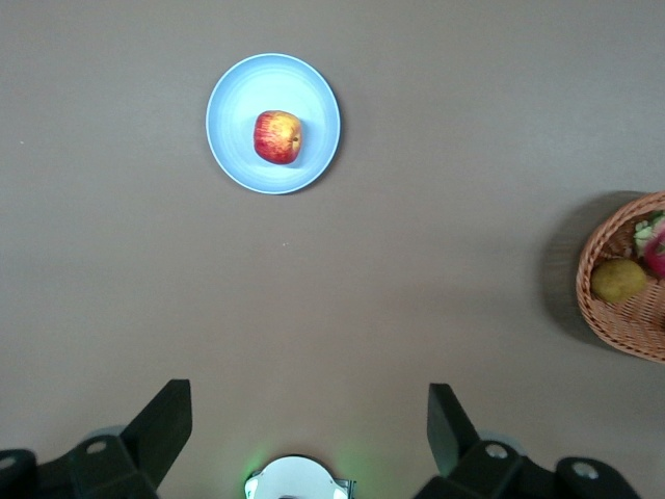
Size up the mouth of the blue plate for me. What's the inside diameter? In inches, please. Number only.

7

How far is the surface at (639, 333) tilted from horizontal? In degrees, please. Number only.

40

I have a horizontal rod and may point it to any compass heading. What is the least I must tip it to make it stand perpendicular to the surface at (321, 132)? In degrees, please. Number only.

78

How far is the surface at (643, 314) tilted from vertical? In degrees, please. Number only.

88

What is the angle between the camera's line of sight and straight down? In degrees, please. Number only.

12

